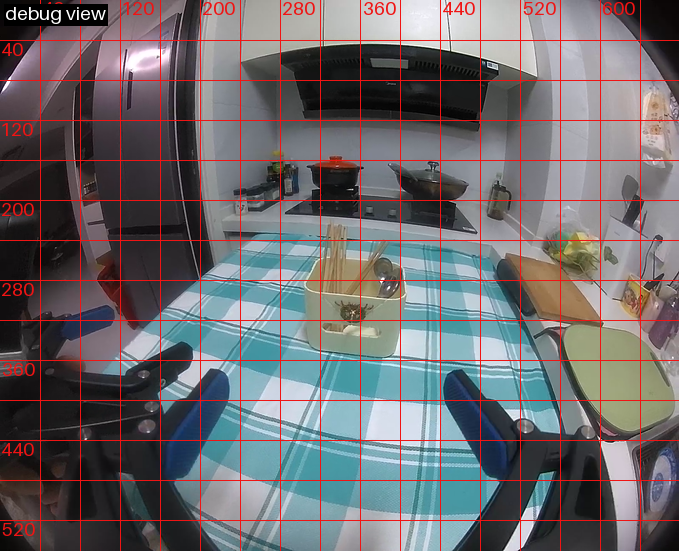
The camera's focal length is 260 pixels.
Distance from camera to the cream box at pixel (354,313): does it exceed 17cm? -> Yes.
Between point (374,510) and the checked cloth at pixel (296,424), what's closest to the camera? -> Point (374,510).
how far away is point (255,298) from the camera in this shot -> 58.9cm.
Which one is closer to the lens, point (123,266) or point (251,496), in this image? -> Point (251,496).
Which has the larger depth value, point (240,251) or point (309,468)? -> Point (240,251).
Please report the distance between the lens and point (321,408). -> 35.1cm.
